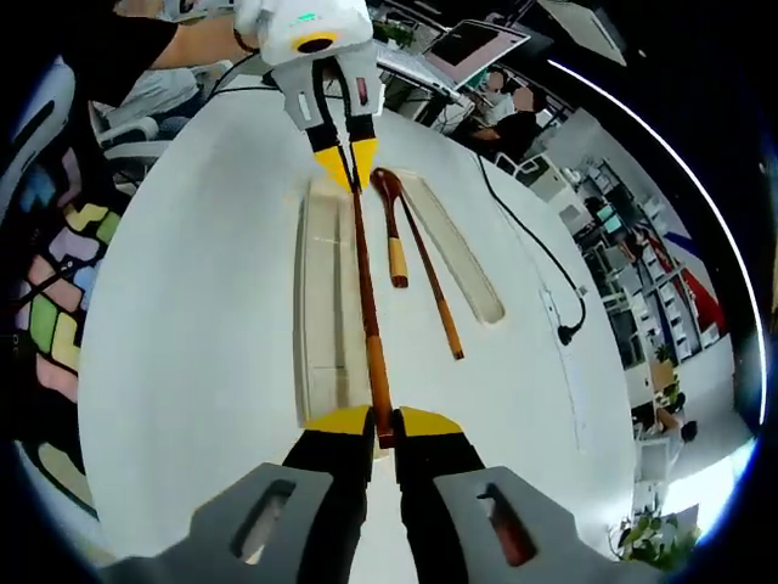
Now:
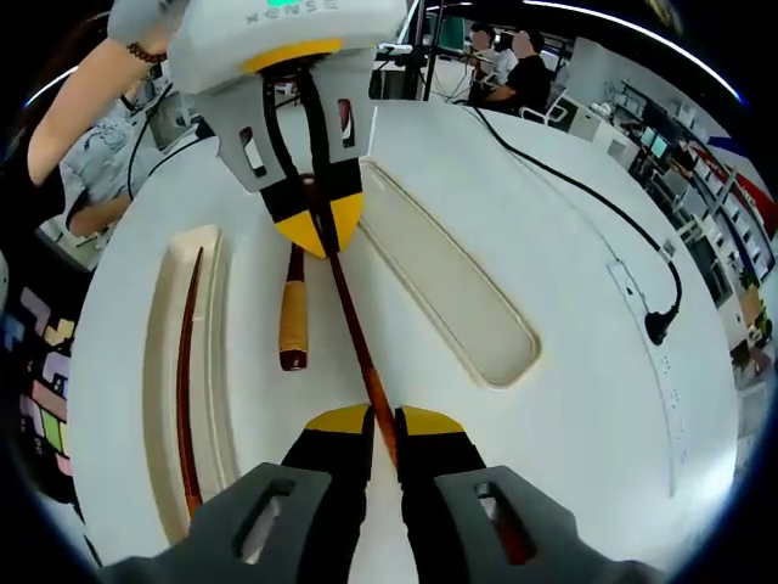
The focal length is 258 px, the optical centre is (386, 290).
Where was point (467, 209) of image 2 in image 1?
[470, 230]
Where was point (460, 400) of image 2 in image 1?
[470, 323]
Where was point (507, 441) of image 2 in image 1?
[489, 351]
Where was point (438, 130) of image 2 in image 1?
[453, 167]
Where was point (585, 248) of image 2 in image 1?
[527, 275]
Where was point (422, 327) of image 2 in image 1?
[453, 284]
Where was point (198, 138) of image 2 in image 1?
[261, 86]
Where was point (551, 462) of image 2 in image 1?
[508, 372]
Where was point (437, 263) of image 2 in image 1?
[457, 254]
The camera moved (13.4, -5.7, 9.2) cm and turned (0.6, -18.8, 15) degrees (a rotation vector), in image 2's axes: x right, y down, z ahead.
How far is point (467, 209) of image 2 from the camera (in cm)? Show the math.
In image 1: (470, 230)
Lens distortion: small
With the camera's turn undone = (470, 230) rotated by (-0.6, 18.8, -15) degrees = (554, 187)
Disparity in x = 554 - 467 = 87 px
Pixels from centre = 554 - 386 = 168 px
Depth = (focal length * move right - pixels from centre * move ahead) / disparity = (258 * 13.4 - 168 * 9.2) / 87 = (3457.2 - 1545.6) / 87 = 1911.6 / 87 = 22.0 cm
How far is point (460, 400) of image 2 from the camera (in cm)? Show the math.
In image 1: (470, 323)
Lens distortion: too large to triangulate
Estimated depth ~ 12.6 cm
